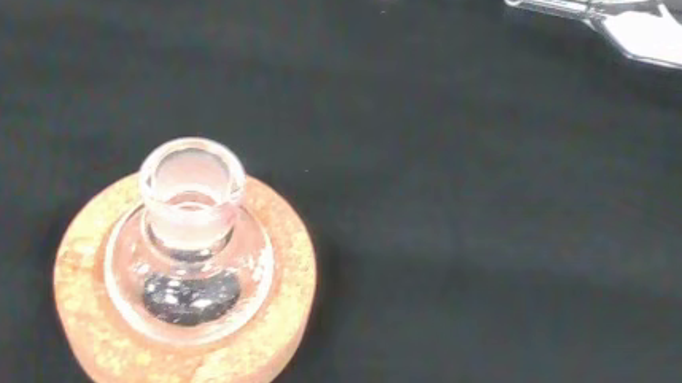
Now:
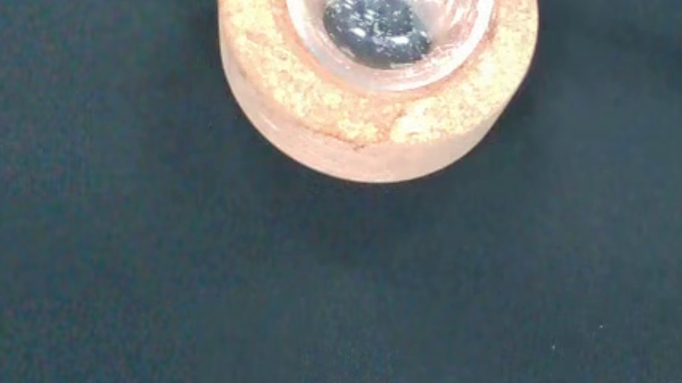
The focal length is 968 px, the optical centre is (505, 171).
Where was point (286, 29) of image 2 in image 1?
[108, 306]
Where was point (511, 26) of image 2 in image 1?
[292, 282]
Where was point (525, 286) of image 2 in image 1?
out of view
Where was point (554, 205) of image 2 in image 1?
out of view
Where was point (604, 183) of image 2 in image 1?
out of view
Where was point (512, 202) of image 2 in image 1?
out of view
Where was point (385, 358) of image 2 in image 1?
out of view
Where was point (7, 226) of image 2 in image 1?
out of view
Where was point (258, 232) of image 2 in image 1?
out of view
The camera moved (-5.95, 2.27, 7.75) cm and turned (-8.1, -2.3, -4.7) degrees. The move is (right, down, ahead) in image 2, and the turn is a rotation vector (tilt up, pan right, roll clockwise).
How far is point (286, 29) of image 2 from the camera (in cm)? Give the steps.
Same point in image 1: (108, 306)
Lens distortion: small
With the camera's turn undone = (108, 306) rotated by (8.1, 2.3, 4.7) degrees = (151, 137)
Parallax in x = 151 − 286 = -135 px
Pixels from centre = 151 − 505 = -354 px
Depth = (focal length × move right − pixels from centre × move ahead) / parallax = (968 × (-5.95) − (-354) × 7.75) / (-135) = (-5759.6 − (-2743.5)) / (-135) = -3016.1 / (-135) = 22.3 cm
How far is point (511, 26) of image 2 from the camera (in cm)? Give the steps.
Same point in image 1: (292, 282)
Lens distortion: small
With the camera's turn undone = (292, 282) rotated by (8.1, 2.3, 4.7) degrees = (331, 128)
Parallax in x = 331 − 511 = -180 px
Pixels from centre = 331 − 505 = -174 px
Depth = (focal length × move right − pixels from centre × move ahead) / parallax = (968 × (-5.95) − (-174) × 7.75) / (-180) = (-5759.6 − (-1348.5)) / (-180) = -4411.1 / (-180) = 24.5 cm
